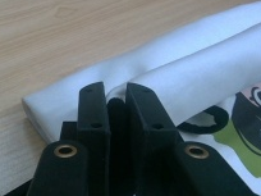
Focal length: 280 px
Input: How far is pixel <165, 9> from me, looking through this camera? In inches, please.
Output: From the viewpoint of this photo, pixel <165, 9> is 10.1in away.
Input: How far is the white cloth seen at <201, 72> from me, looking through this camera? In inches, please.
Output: From the viewpoint of this photo, the white cloth seen at <201, 72> is 6.2in away.
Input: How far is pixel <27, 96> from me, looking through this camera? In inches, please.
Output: From the viewpoint of this photo, pixel <27, 96> is 5.7in away.
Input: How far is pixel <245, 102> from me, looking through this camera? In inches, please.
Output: From the viewpoint of this photo, pixel <245, 102> is 8.2in away.
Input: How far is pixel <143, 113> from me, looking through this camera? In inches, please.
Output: From the viewpoint of this photo, pixel <143, 113> is 3.3in away.
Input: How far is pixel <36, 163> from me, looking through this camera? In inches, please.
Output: From the viewpoint of this photo, pixel <36, 163> is 5.4in away.
